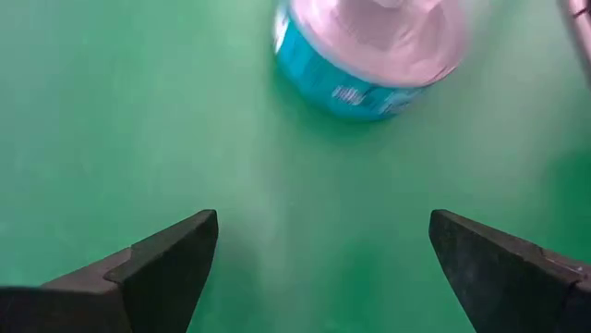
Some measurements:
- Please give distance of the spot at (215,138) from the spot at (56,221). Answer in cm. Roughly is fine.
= 6
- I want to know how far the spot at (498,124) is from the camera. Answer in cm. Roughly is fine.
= 17
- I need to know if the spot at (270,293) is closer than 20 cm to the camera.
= Yes.
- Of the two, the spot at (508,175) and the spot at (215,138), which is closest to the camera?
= spot at (215,138)
